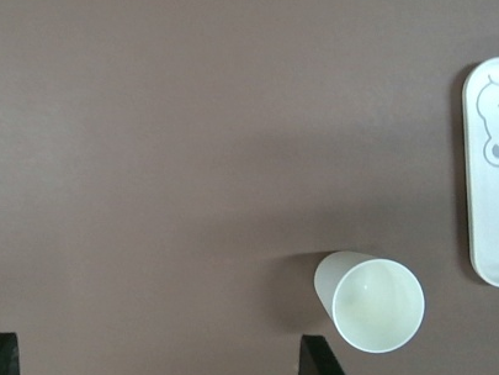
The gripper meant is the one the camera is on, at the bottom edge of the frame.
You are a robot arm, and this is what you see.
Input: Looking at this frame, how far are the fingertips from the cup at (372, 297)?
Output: Roughly 34.8 cm.
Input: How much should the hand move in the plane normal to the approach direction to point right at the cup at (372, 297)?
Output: Right by 18.5 cm, down by 7.6 cm.
